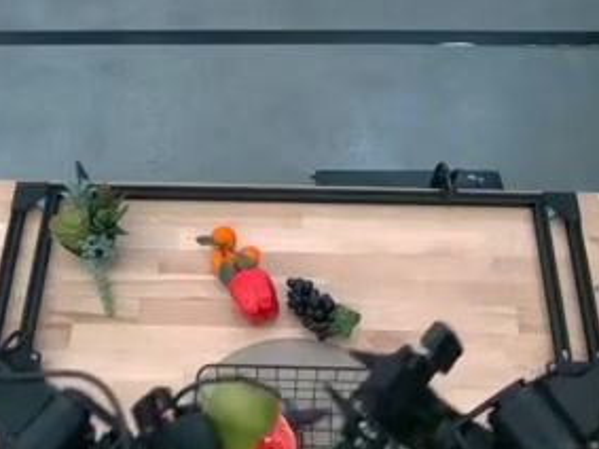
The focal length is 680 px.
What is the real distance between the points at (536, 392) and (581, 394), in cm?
4.4
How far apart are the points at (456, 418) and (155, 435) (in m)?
0.30
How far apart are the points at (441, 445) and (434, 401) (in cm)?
4.0
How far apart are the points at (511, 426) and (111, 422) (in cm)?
34.5
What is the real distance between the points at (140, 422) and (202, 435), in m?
0.12
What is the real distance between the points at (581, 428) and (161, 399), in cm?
42.7
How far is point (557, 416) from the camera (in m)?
0.52
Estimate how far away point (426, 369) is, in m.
0.66
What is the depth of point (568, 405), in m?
0.53
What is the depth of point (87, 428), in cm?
60.6
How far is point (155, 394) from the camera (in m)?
0.75
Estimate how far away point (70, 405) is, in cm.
59.4
